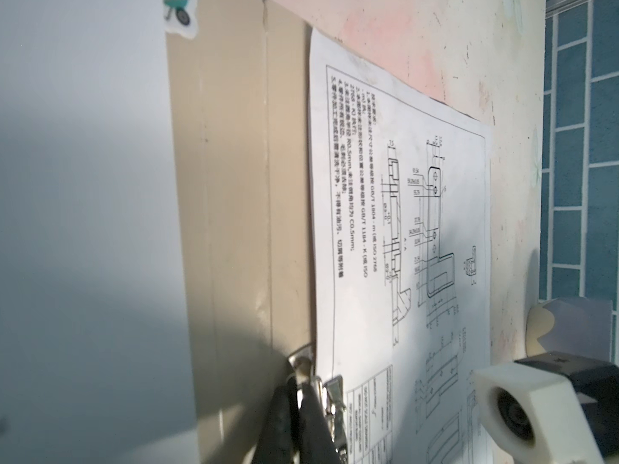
What is the fingertip distance to the diagram sheet located at (400, 153)?
a: 3.1 in
b: 10.1 in
c: 4.6 in
d: 6.8 in
=> c
